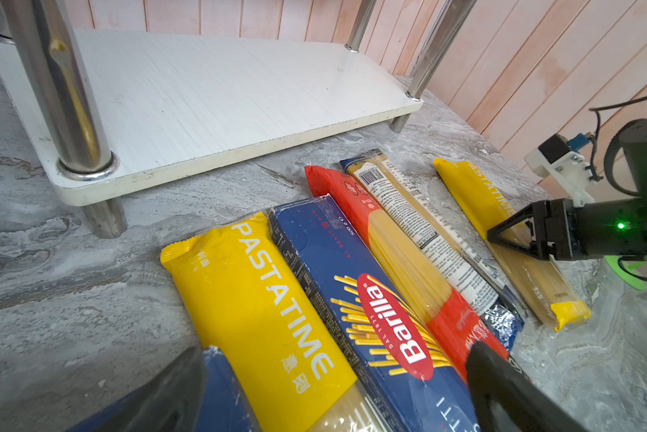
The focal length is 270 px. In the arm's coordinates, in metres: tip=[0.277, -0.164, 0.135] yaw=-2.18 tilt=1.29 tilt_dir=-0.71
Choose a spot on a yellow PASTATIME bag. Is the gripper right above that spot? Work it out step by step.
Yellow PASTATIME bag: pixel (248, 305)
Spot straight below the gripper: (281, 419)
Offset right in the image ≈ -0.032 m
Offset up in the image ≈ 0.060 m
Image right, in the arm's axes = (cos(yaw), sin(yaw)) = (cos(-2.18), sin(-2.18)) = (-0.572, -0.820)
Image up, in the arm's axes = (-sin(yaw), cos(yaw)) = (0.820, -0.572)
Move = offset right · image right + offset up · image up = -0.032 · (-0.572, -0.820) + 0.060 · (0.820, -0.572) = (0.068, -0.008) m
New position = tip + move = (0.277, -0.164) + (0.068, -0.008) = (0.345, -0.172) m
Distance to move = √(0.068² + (-0.008)²) = 0.068 m
Lined up (within 0.02 m)? 0.068 ≥ 0.02, so no
